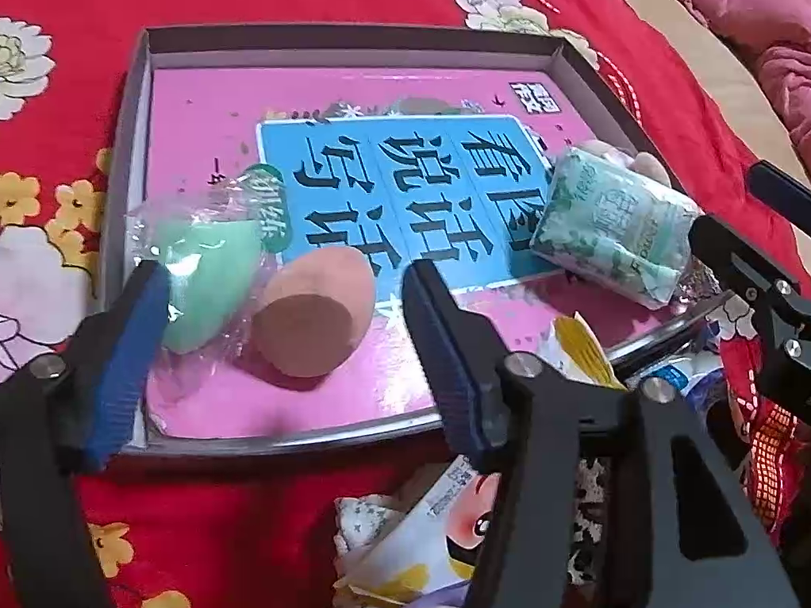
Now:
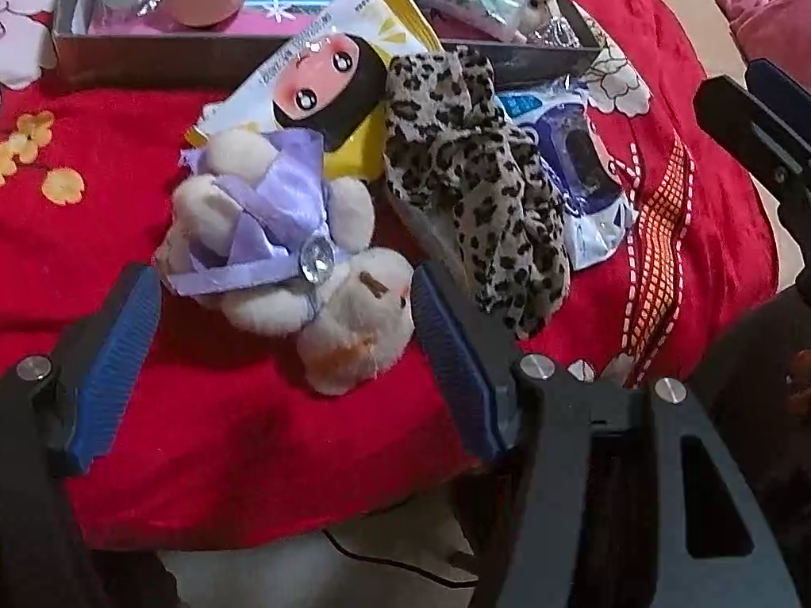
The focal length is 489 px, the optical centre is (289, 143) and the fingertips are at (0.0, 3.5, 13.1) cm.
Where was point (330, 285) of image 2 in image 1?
out of view
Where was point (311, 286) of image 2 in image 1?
out of view
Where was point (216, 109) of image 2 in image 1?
[369, 544]
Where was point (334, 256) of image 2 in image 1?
out of view
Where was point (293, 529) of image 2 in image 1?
out of view
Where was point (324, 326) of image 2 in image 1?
out of view
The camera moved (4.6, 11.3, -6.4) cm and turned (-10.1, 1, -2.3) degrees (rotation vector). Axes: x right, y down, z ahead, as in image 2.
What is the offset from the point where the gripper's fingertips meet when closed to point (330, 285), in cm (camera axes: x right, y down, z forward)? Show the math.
Match in image 1: out of view, so can't triangulate
Estimated depth ~ 16.0 cm
Right of the camera ~ 1.4 cm
Down from the camera ~ 4.8 cm
Offset = (right, down, depth) - fingertips = (1.4, 4.8, 16.0) - (0.0, 3.5, 13.1) = (1.4, 1.3, 2.9) cm
Between the fingers? no
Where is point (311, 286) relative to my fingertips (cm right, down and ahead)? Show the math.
Match in image 1: out of view, so can't triangulate
Estimated depth ~ 15.6 cm
Right of the camera = (x - centre x) * depth / focal length = (311 - 289) * 15.6 / 489 = 0.7 cm
Down from the camera = (y - centre y) * depth / focal length = (286 - 143) * 15.6 / 489 = 4.6 cm
Offset = (right, down, depth) - fingertips = (0.7, 4.6, 15.6) - (0.0, 3.5, 13.1) = (0.7, 1.1, 2.5) cm
Between the fingers? no
